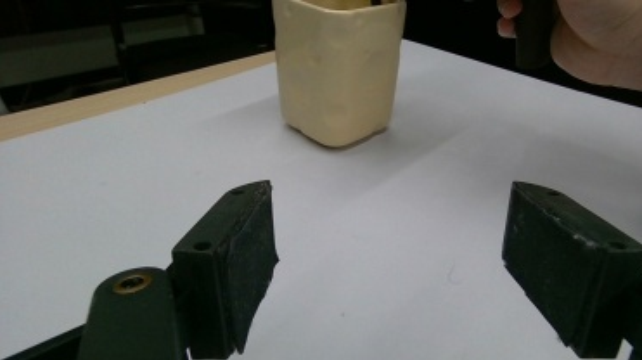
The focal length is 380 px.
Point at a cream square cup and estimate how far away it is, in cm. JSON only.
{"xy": [338, 35], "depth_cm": 25.3}
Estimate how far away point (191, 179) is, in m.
0.276
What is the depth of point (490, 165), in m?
0.319
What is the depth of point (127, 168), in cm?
28.2
